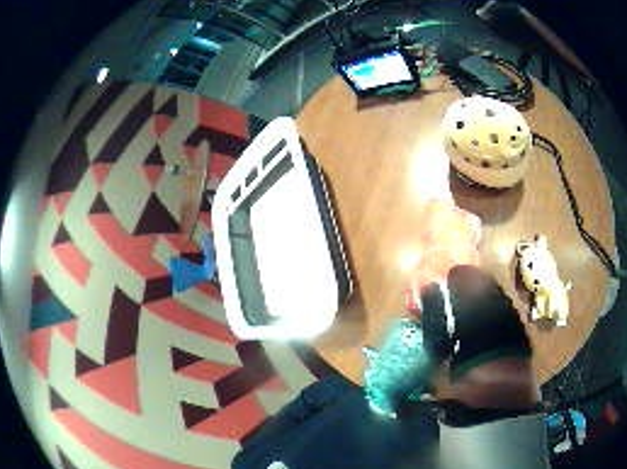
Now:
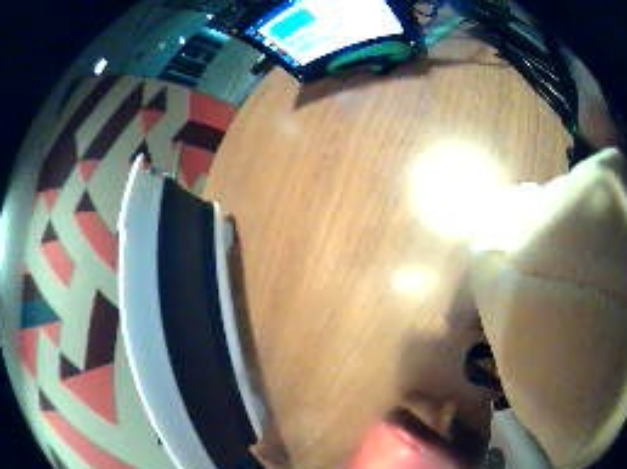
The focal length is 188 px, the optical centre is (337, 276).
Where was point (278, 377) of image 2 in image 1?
[364, 242]
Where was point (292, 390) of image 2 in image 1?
[375, 246]
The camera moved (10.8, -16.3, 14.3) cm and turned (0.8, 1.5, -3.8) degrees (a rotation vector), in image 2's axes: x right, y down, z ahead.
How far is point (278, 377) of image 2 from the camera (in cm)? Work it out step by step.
Match in image 1: (364, 242)
Lens distortion: too large to triangulate
Depth ≈ 18.4 cm
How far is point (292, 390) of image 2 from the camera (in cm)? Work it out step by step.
Match in image 1: (375, 246)
Lens distortion: too large to triangulate
Depth ≈ 17.6 cm
